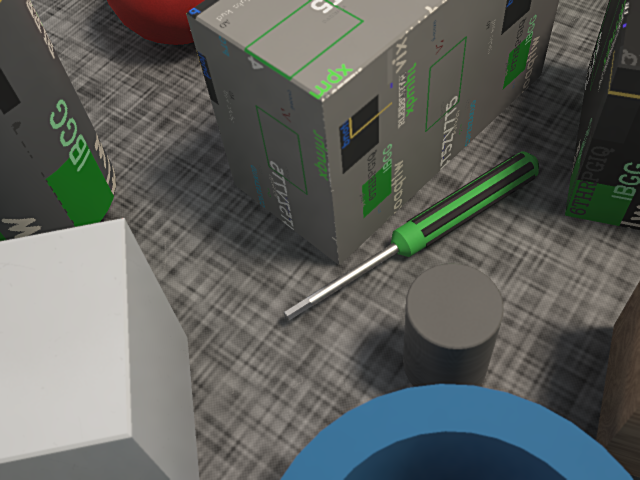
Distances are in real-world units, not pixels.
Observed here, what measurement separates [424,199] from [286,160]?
0.230 ft

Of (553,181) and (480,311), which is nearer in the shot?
(480,311)

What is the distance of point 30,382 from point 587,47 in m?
0.277

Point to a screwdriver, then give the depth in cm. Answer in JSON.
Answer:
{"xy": [439, 220], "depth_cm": 27.0}

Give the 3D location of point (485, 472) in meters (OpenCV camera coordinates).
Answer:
(0.049, 0.069, 0.213)

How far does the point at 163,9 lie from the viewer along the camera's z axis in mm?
314

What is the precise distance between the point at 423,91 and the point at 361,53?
0.042m

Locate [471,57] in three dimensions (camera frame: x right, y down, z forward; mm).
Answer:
(54, -65, 258)

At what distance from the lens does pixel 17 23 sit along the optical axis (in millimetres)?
219

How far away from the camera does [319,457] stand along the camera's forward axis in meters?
0.188

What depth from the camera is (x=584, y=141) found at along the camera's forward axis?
266mm

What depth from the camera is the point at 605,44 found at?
267 millimetres

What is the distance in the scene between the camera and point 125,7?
0.318m

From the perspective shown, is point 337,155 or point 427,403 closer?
point 427,403

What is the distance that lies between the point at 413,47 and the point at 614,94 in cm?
6.5

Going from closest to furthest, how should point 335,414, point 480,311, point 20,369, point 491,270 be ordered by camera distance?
point 20,369, point 480,311, point 335,414, point 491,270

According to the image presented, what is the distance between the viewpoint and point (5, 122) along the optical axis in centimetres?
22.9

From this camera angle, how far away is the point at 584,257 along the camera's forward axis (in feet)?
0.886
